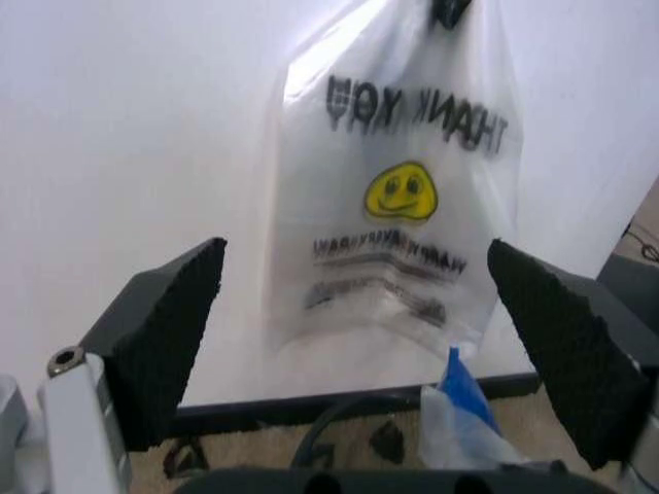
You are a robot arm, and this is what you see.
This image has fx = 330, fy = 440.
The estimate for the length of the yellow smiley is nine centimetres.
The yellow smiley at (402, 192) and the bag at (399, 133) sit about seven centimetres from each other.
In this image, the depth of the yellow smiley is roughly forty-three centimetres.
